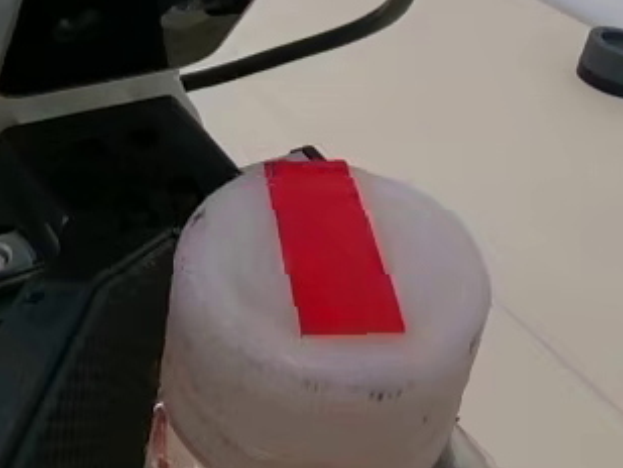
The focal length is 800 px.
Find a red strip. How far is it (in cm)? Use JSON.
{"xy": [341, 287], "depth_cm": 10.1}
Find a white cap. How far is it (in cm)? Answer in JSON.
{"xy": [307, 420], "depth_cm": 9.3}
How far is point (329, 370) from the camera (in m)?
0.092
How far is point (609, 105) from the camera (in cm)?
62.6
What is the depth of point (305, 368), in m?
0.092
